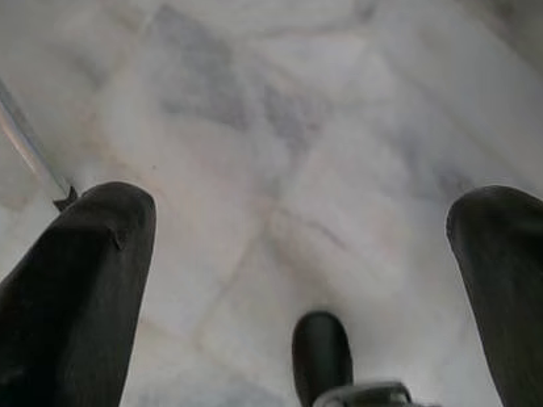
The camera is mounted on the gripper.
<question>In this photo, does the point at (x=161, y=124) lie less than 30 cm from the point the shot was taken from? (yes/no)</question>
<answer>no</answer>
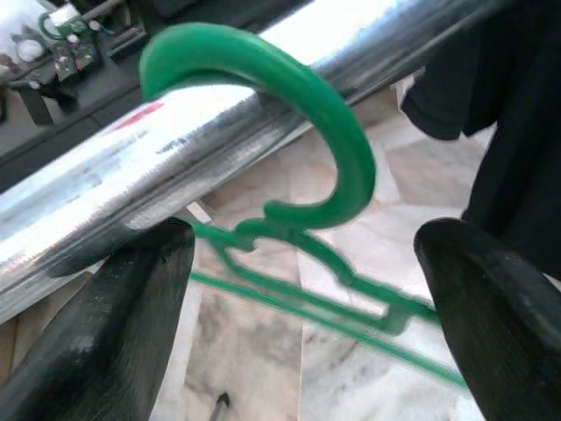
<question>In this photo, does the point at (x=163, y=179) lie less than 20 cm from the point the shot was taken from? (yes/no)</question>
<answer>yes</answer>
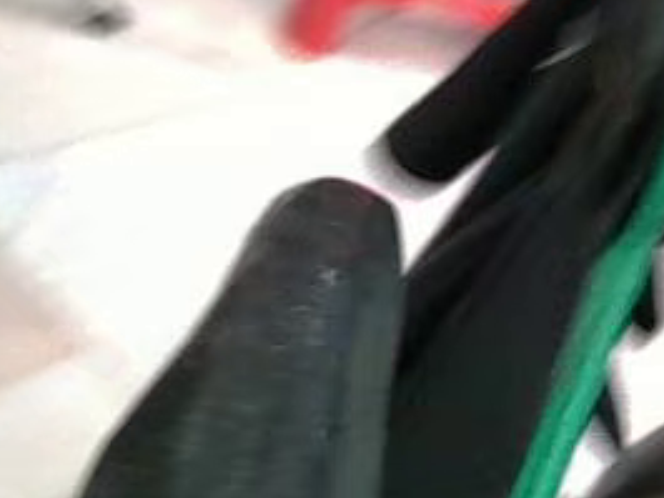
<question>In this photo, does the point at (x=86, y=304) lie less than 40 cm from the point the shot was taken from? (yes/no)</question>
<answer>no</answer>
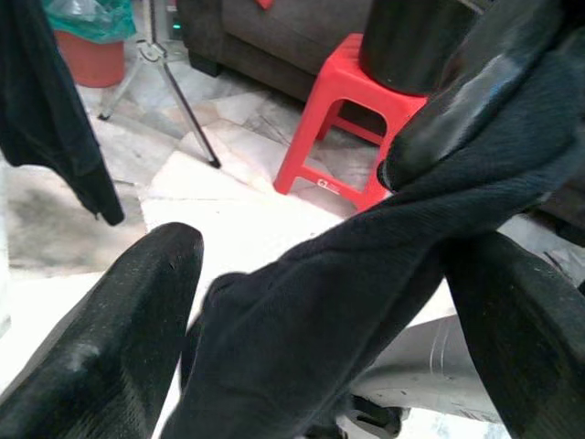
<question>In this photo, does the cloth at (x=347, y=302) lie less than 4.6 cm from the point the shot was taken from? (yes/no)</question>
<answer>no</answer>
